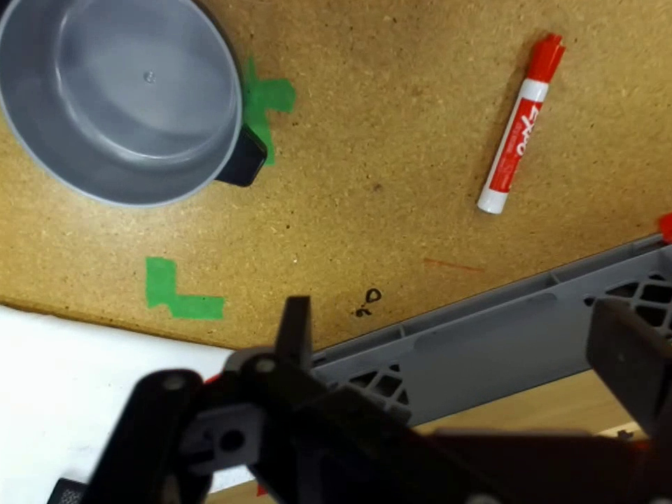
Input: Range to point [511, 418]? Use cm.
Output: 32.3 centimetres.
Input: how far away is point [323, 197] from the camera in this shot
Use cm.
Output: 37.0 centimetres.
Input: the depth at the crate @ [504, 351]? Use cm.
Output: 38.0 centimetres.
Input: How far off is the marker @ [521, 129] from whoever took this picture? Use cm.
Output: 33.5 centimetres.
